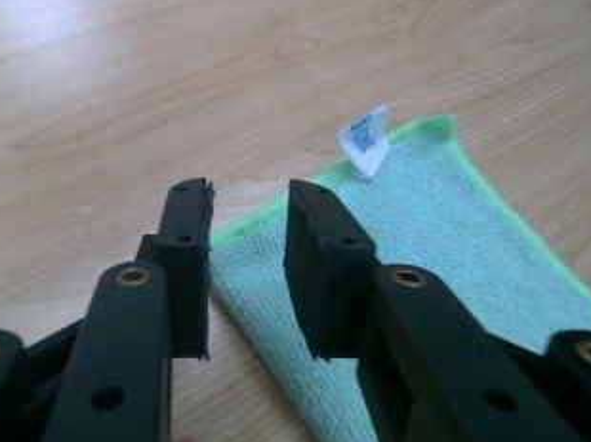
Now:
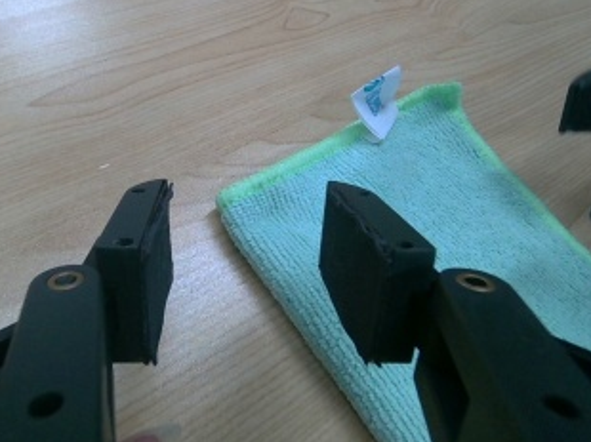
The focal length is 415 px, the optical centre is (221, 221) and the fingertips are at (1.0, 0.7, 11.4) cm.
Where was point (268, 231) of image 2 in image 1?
[249, 280]
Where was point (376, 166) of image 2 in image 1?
[365, 206]
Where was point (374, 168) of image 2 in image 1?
[363, 208]
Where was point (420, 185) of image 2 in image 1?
[412, 224]
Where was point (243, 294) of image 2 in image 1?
[224, 343]
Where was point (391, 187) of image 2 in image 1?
[381, 228]
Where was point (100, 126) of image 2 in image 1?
[81, 168]
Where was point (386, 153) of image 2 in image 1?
[375, 191]
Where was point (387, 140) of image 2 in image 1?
[378, 176]
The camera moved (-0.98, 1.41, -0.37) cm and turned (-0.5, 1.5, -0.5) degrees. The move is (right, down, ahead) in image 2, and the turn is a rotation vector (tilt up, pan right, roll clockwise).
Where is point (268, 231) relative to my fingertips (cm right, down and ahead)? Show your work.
In image 1: (249, 280)
Lens distortion: small
With the camera's turn undone = (249, 280) rotated by (0.5, -1.5, 0.5) degrees = (238, 276)
Shift in y = 276 − 231 = 45 px
Pixels from centre = 276 − 221 = 55 px
Depth = (focal length × move down − pixels from centre × move ahead) / shift = (415 × 1.41 − 55 × (-0.37)) / 45 = (585.15 − (-20.35)) / 45 = 605.5 / 45 = 13.5 cm
Right of the camera = (x − centre x) × depth / focal length = (268 − 221) × 13.5 / 415 = 1.5 cm
Down from the camera = (y − centre y) × depth / focal length = (231 − 221) × 13.5 / 415 = 0.3 cm
Offset = (right, down, depth) − fingertips = (1.5, 0.3, 13.5) − (1.0, 0.7, 11.4) = (0.5, -0.4, 2.1) cm
Would closing now pinch that exact spot? no
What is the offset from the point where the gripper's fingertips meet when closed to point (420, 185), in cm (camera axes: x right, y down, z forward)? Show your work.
In image 1: (412, 224)
Lens distortion: small
With the camera's turn undone = (412, 224) rotated by (0.5, -1.5, 0.5) degrees = (399, 222)
Shift in y = 222 − 185 = 37 px
Pixels from centre = 222 − 221 = 1 px
Depth = (focal length × move down − pixels from centre × move ahead) / shift = (415 × 1.41 − 1 × (-0.37)) / 37 = (585.15 − (-0.37)) / 37 = 585.52 / 37 = 15.8 cm
Right of the camera = (x − centre x) × depth / focal length = (420 − 221) × 15.8 / 415 = 7.6 cm
Down from the camera = (y − centre y) × depth / focal length = (185 − 221) × 15.8 / 415 = -1.4 cm
Offset = (right, down, depth) − fingertips = (7.6, -1.4, 15.8) − (1.0, 0.7, 11.4) = (6.6, -2.1, 4.4) cm
Would closing now pinch that exact spot? no
